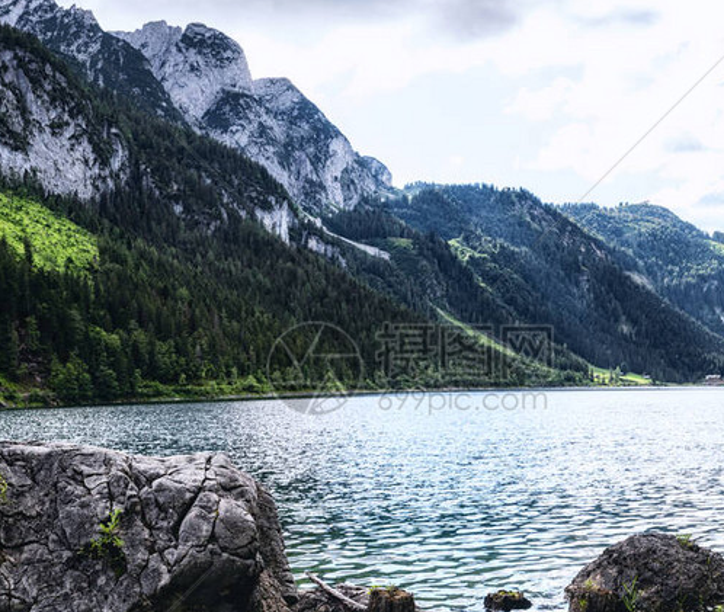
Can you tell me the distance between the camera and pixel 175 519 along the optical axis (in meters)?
10.7

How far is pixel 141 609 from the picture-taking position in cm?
997

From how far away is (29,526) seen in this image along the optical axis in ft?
35.2

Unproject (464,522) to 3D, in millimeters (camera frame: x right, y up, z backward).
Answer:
(5138, -10872, -32927)

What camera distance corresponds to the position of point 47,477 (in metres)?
11.1

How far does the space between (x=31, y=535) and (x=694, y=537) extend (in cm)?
2693

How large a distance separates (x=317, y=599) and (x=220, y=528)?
700 centimetres

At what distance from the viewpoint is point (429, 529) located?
1243 inches

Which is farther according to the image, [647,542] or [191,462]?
[647,542]

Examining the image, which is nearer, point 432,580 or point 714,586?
point 714,586

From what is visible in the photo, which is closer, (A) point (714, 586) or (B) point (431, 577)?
(A) point (714, 586)

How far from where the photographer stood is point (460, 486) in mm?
44039

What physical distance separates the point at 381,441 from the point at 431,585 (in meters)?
52.0

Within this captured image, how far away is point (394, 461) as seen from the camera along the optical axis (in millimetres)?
57307

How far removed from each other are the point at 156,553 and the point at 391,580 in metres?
15.1

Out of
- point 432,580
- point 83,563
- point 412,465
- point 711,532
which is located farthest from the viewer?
point 412,465

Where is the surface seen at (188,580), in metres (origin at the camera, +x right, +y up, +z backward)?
(-2.61, -4.19, -10.22)

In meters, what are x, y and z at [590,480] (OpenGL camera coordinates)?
(15.65, -12.00, -44.75)

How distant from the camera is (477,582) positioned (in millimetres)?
23037

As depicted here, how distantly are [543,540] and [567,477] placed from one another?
19.0 meters

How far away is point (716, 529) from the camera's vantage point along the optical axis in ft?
95.3

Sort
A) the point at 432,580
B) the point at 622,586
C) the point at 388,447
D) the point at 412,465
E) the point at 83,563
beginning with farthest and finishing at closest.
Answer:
the point at 388,447 → the point at 412,465 → the point at 432,580 → the point at 622,586 → the point at 83,563

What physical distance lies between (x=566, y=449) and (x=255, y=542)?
58091 mm
